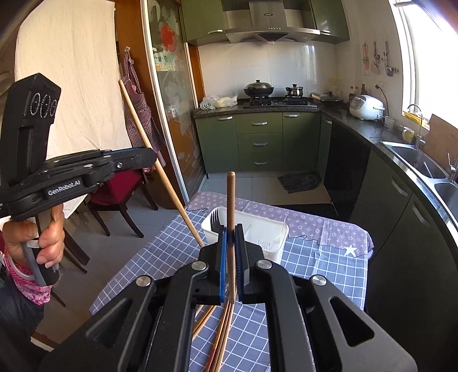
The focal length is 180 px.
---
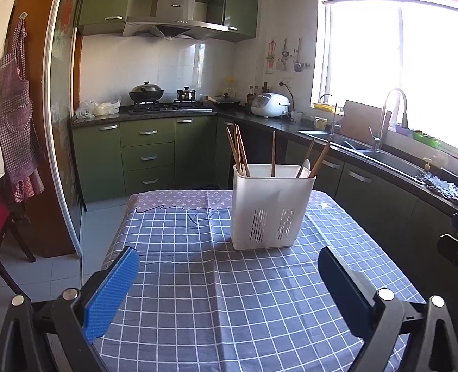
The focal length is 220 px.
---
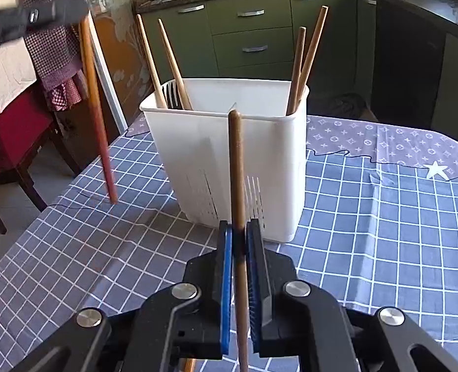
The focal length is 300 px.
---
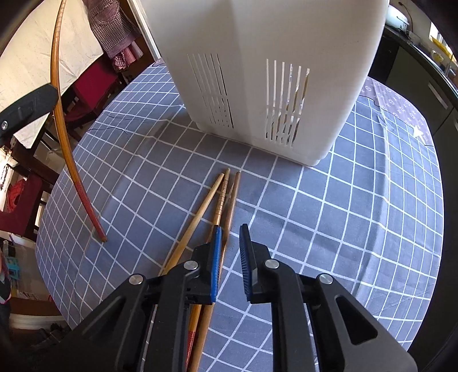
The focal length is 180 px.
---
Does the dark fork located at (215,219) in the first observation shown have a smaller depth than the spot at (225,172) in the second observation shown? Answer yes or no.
yes
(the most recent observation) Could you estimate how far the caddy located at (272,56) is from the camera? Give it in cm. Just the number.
7
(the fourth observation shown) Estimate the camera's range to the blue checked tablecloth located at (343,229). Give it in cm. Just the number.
12
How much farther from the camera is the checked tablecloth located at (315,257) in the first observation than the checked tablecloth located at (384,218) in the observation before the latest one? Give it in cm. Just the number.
5
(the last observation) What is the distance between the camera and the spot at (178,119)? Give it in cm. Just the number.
20
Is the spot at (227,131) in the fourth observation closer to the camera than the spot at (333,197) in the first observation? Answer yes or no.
yes
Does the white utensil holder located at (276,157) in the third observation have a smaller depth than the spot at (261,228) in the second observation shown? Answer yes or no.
yes
